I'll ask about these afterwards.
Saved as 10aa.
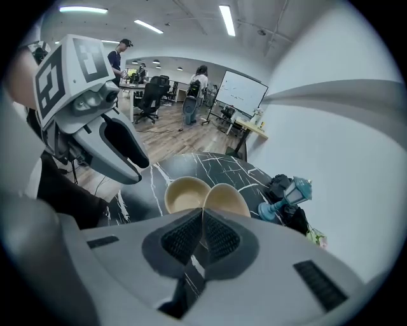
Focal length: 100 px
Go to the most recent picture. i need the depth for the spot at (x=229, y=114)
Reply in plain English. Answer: Along the camera's viewing axis, the spot at (x=229, y=114) is 10.4 feet out.
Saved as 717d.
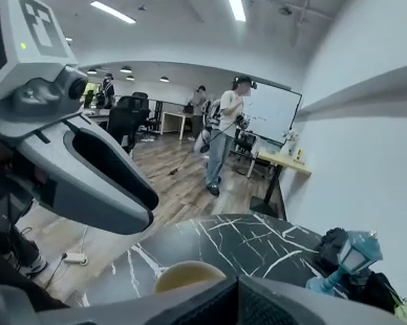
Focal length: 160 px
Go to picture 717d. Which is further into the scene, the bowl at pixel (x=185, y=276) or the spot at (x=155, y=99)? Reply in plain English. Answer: For the bowl at pixel (x=185, y=276) versus the spot at (x=155, y=99), the deeper object is the spot at (x=155, y=99).
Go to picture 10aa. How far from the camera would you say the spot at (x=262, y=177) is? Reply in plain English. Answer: From where the picture was taken, the spot at (x=262, y=177) is about 1.5 feet away.
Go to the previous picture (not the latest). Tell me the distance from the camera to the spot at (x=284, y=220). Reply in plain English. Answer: The spot at (x=284, y=220) has a depth from the camera of 0.9 feet.
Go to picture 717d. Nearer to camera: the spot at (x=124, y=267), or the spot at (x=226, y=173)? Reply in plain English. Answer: The nearer to the camera, of the spot at (x=124, y=267) and the spot at (x=226, y=173), is the spot at (x=124, y=267).
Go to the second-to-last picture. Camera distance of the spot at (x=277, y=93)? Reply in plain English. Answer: The estimated depth of the spot at (x=277, y=93) from the camera is 4.0 feet.
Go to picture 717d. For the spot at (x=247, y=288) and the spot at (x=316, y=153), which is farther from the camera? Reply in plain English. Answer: Of the two, the spot at (x=247, y=288) and the spot at (x=316, y=153), the farther is the spot at (x=316, y=153).
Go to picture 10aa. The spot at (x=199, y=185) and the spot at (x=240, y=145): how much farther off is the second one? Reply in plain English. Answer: The depth gap between the spot at (x=199, y=185) and the farther spot at (x=240, y=145) is 5.4 feet.
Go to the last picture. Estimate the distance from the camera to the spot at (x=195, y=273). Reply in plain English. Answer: The depth of the spot at (x=195, y=273) is 0.8 feet.
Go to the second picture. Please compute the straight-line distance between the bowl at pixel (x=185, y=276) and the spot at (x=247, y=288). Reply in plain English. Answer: The spot at (x=247, y=288) lies at a distance from the bowl at pixel (x=185, y=276) of about 0.6 feet.
